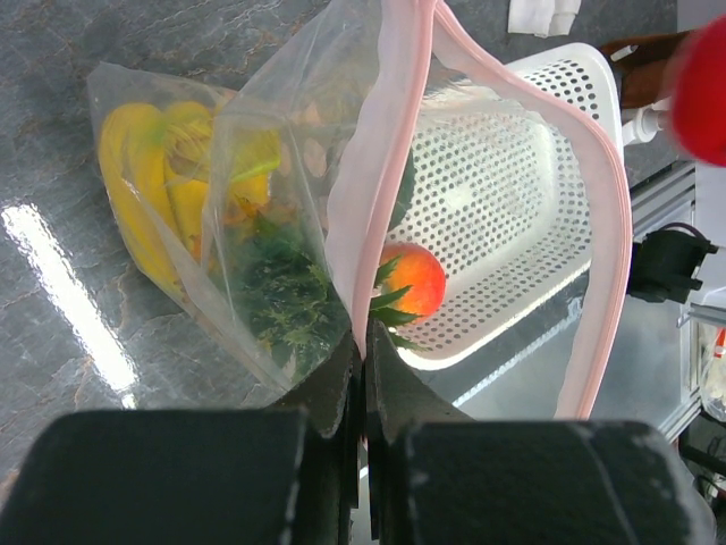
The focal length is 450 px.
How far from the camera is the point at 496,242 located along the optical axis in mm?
544

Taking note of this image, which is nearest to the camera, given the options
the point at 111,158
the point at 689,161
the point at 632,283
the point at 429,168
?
the point at 111,158

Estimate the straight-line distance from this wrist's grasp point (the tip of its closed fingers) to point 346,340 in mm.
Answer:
25

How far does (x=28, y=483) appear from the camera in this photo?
3.1 centimetres

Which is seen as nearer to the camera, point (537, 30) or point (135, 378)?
point (135, 378)

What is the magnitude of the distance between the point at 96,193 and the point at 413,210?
0.287 m

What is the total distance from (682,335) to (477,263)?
630 millimetres

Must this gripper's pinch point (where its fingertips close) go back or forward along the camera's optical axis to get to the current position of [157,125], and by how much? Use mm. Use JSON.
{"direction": "forward", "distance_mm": 153}

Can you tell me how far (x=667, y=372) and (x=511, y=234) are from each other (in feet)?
1.945

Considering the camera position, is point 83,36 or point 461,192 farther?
point 461,192

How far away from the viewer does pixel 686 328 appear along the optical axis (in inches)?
35.03

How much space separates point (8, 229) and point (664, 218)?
876mm

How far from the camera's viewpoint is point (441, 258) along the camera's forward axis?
504mm

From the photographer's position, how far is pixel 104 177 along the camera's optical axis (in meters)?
0.299

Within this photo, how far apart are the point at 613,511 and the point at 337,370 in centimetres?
7.5

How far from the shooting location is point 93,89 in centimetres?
31.1

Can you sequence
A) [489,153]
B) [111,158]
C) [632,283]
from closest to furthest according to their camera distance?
[111,158], [489,153], [632,283]

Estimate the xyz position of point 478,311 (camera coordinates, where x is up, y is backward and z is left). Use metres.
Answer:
(-0.040, -0.482, -0.118)

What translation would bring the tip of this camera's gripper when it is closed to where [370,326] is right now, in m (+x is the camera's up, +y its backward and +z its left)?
(0.002, 0.009, -0.002)

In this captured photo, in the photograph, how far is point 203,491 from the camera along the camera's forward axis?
0.030 m

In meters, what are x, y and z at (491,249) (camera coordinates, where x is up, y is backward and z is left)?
(0.031, -0.542, -0.149)

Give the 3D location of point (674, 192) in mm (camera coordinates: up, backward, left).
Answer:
(140, -752, -521)

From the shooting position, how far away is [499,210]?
536mm

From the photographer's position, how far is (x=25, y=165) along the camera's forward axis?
30.0cm

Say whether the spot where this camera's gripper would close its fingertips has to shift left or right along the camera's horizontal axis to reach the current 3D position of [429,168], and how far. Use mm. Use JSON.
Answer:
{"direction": "right", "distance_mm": 65}

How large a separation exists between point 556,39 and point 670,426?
836 mm

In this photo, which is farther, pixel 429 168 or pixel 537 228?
pixel 537 228
